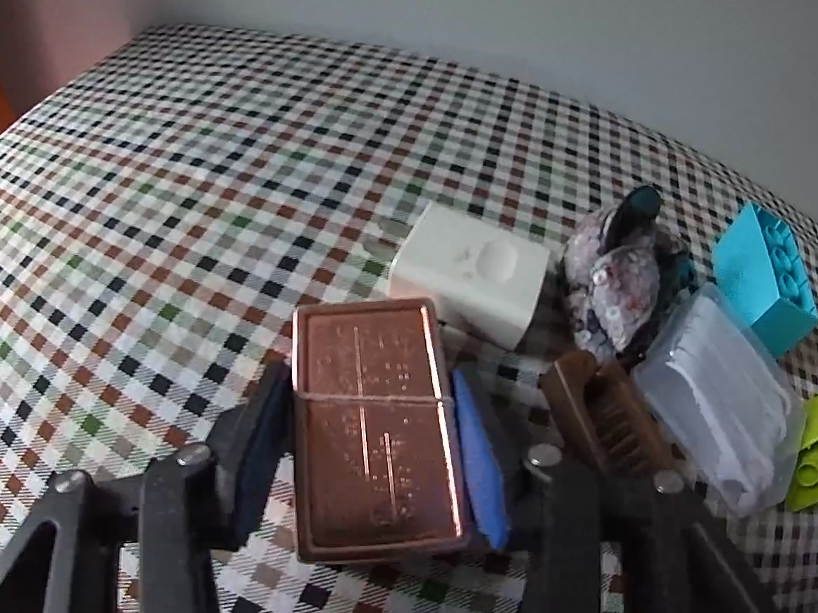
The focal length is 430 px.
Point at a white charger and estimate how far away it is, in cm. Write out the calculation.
Pixel: (467, 276)
Endpoints: (403, 243), (537, 303)
Size in the image = √((537 - 403)² + (303 - 243)²) = 147 px
True size ≈ 4.5 cm
Distance from the camera = focal length · true size / size in the image = 430 · 4.5 / 147 = 13.2 cm
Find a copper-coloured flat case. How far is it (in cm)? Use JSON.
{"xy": [368, 340], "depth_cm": 11.8}
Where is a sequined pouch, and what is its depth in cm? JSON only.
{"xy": [618, 283], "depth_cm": 11.5}
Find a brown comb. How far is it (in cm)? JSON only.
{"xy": [607, 417], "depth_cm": 10.5}
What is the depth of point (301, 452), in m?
0.098
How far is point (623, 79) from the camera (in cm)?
22.8
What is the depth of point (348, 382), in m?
0.110
